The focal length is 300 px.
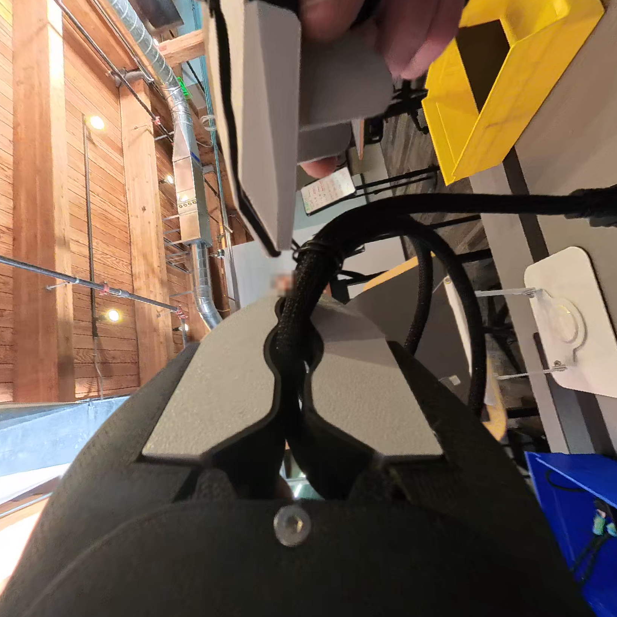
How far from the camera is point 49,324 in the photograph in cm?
206.0

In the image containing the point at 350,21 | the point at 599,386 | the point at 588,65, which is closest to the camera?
the point at 350,21

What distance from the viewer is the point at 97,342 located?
2.799 meters

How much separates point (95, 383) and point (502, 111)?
3.308m

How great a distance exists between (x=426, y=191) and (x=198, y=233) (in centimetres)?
269.7

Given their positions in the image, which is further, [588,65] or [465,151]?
[465,151]

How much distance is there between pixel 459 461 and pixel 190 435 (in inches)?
2.24

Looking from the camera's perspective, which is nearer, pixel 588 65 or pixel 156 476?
pixel 156 476

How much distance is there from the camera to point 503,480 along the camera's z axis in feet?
0.196

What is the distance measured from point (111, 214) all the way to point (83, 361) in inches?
67.36

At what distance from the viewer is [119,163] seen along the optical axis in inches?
144.32

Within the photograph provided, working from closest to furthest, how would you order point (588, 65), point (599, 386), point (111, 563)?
point (111, 563), point (588, 65), point (599, 386)

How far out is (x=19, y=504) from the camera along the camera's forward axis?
1.647m

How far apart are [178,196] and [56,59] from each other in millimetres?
1532

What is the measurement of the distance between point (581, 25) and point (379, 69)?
458mm

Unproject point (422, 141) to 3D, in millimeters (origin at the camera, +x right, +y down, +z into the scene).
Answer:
(1186, -1754, 3300)

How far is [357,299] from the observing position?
72.5 centimetres

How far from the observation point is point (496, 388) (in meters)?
0.476

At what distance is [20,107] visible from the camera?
2.440 meters

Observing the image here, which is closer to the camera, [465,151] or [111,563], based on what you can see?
[111,563]

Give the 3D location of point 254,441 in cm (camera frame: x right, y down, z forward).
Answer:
(-1.2, 3.0, 6.6)

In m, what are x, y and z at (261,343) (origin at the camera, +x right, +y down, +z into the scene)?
(-0.015, 0.011, 0.092)

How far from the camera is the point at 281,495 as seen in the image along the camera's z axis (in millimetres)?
95
